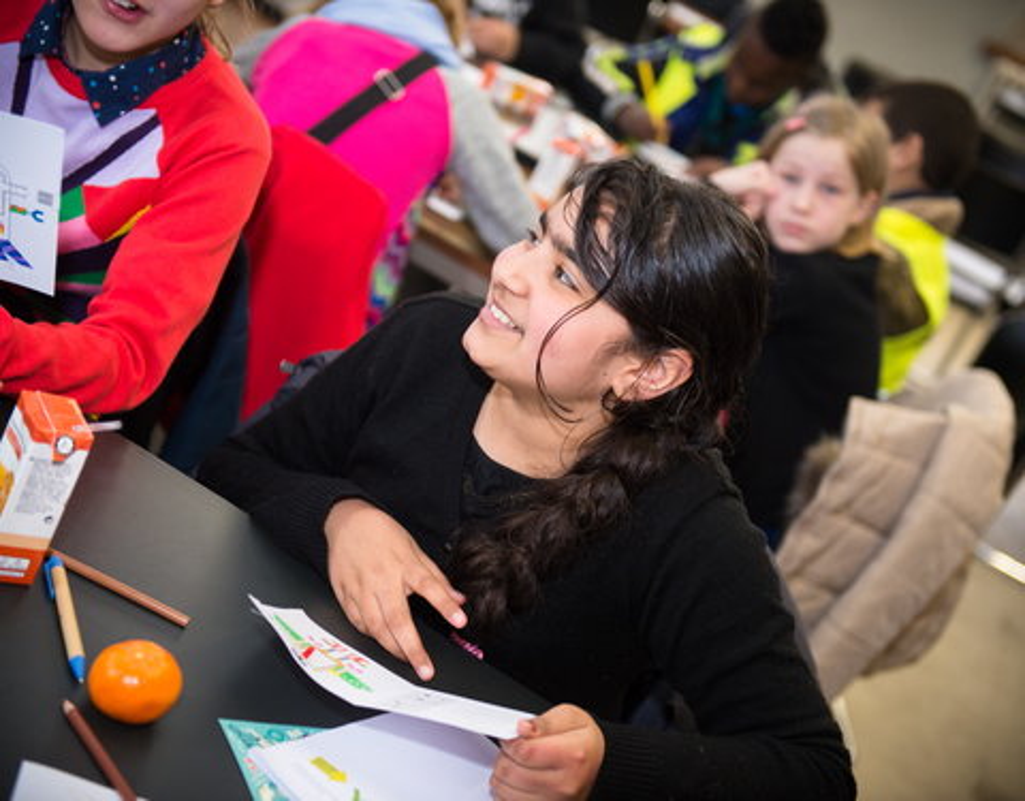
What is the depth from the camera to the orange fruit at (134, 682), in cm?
78.0
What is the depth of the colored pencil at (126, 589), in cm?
90.2
